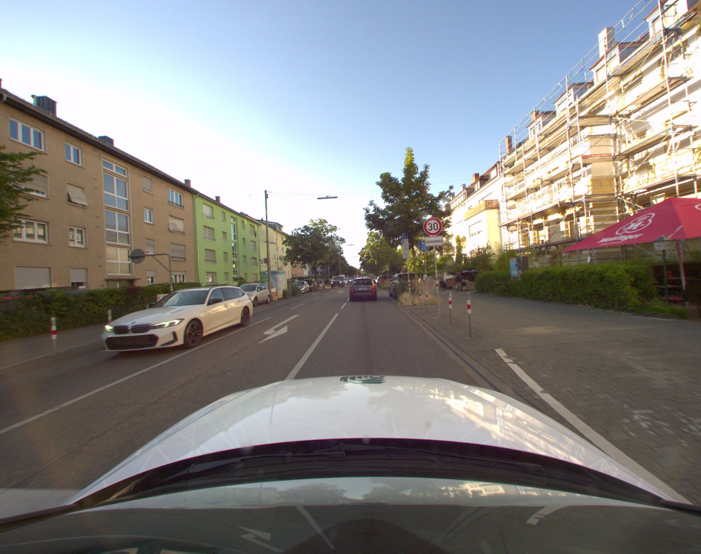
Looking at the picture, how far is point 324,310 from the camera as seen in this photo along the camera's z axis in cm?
1279

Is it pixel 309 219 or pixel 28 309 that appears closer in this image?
pixel 28 309

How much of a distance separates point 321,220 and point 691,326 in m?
38.8

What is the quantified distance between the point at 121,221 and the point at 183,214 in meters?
7.05

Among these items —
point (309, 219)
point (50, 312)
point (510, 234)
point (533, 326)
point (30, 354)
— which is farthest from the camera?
point (309, 219)

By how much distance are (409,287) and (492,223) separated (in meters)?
17.0

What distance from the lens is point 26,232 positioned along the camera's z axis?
16.1 m

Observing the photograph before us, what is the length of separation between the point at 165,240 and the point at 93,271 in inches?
298

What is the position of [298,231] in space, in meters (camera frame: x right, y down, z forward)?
(-8.25, -7.09, 43.43)

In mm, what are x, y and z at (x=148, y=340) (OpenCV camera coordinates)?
(-4622, 1431, 6427)

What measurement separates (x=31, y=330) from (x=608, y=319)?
17521 mm

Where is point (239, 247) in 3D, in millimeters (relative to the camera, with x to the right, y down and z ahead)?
(-16708, -4330, 41752)

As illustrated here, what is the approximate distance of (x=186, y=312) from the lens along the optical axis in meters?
6.86

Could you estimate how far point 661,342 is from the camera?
14.7ft

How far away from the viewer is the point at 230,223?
129 ft

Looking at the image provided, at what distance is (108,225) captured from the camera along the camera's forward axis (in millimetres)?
21178

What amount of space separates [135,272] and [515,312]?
89.2ft

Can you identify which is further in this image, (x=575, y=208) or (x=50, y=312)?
(x=575, y=208)

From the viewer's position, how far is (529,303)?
10116 millimetres

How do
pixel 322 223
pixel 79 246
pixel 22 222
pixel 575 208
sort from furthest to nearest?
pixel 322 223, pixel 79 246, pixel 22 222, pixel 575 208

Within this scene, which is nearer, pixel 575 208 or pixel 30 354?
pixel 30 354

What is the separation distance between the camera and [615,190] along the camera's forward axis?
47.3 feet

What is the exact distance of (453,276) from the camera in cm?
2085
